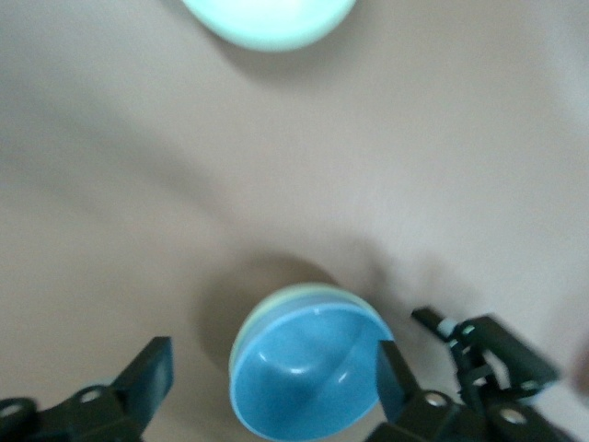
**Who's closer to the camera, the blue bowl at (x=308, y=373) or the surface at (x=569, y=331)? Tell me briefly.**
It's the blue bowl at (x=308, y=373).

**Depth to the surface at (x=403, y=45), please. [inches] Tell me briefly.**
The camera is 11.5 inches from the surface at (x=403, y=45).

**How far is the surface at (x=147, y=190) from me, looking through this camera, in inches? Tell me briefly.**
Close to 11.3 inches.

**Is the surface at (x=538, y=289) nearer to the camera than the surface at (x=433, y=16), or the other way round? Tell me briefly.**
The surface at (x=433, y=16) is in front.

**I want to know how far the surface at (x=403, y=45) is from the blue bowl at (x=308, y=373). [inches] Tell me briefly.**
Just about 11.7 inches.

**What's the camera's distance to the surface at (x=544, y=266), in inches? Tell me briefly.**
14.4 inches or so.

**Looking at this photo, what's the depth of the surface at (x=340, y=275), in inches? Tell me briefly.**
Estimated at 13.0 inches.

